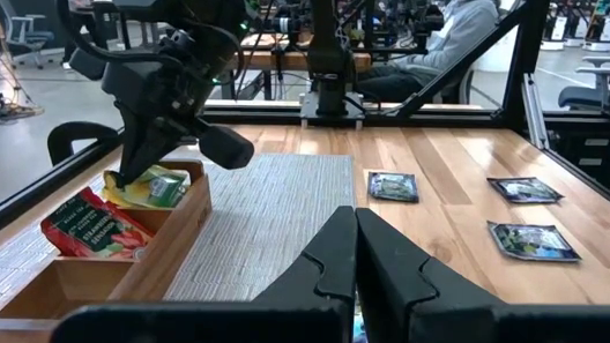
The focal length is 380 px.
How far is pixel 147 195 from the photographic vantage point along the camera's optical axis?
0.385m

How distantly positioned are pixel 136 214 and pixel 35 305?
109 mm

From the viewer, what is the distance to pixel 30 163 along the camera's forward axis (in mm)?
2741

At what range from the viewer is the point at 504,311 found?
0.036 metres

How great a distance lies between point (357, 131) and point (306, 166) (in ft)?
0.648

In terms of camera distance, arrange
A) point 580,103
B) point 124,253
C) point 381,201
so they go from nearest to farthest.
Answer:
point 124,253, point 381,201, point 580,103

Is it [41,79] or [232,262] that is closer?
[232,262]

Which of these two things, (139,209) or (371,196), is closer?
(139,209)

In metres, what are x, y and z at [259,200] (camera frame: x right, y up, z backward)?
(-0.057, -0.036, -0.478)

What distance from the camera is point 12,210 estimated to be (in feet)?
1.473

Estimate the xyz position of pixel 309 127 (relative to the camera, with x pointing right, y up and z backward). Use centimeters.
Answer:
(0.9, 8.7, -73.9)

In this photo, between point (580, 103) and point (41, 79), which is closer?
point (580, 103)

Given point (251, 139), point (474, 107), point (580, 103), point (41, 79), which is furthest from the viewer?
point (41, 79)

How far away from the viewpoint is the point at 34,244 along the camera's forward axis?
15.78 inches

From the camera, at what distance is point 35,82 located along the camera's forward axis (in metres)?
4.912

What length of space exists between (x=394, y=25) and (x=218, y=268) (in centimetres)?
183.7

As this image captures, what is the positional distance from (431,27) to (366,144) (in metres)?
1.421

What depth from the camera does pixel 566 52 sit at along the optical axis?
3779 millimetres

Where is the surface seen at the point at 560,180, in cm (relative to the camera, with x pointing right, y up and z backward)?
(37.2, -1.4, -51.9)

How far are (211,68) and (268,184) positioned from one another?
203mm

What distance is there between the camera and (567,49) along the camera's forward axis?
376.0cm

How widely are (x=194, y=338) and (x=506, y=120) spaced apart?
2.657 ft

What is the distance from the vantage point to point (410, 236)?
403 mm
